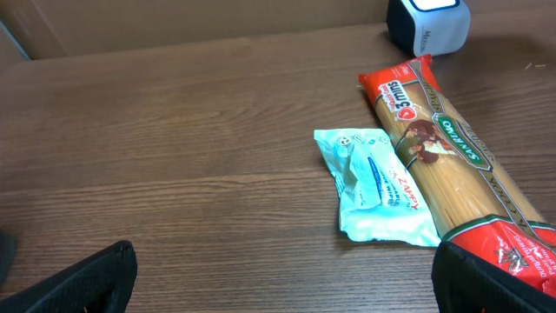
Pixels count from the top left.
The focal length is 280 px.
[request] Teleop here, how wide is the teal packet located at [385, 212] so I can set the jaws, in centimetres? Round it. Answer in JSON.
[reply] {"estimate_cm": 7}
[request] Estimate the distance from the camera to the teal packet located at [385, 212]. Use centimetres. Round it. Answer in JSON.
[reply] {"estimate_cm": 23}
